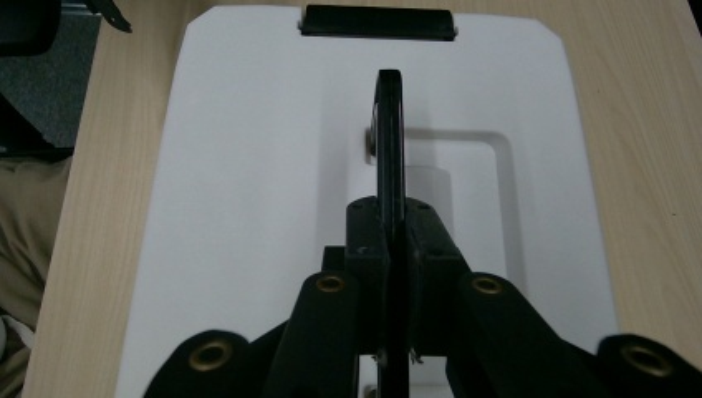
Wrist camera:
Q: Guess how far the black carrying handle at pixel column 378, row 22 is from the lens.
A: The distance between the camera and the black carrying handle at pixel column 378, row 22 comes out to 15.1 cm.
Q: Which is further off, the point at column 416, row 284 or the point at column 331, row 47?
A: Comparing the point at column 416, row 284 with the point at column 331, row 47, the object at greater depth is the point at column 331, row 47.
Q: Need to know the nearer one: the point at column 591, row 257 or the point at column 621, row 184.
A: In this photo, of the point at column 591, row 257 and the point at column 621, row 184, the one closer to the camera is the point at column 591, row 257.
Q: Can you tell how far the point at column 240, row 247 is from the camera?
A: Along the camera's viewing axis, the point at column 240, row 247 is 11.6 cm out.
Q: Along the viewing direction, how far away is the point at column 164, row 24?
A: The estimated depth of the point at column 164, row 24 from the camera is 34.4 cm.
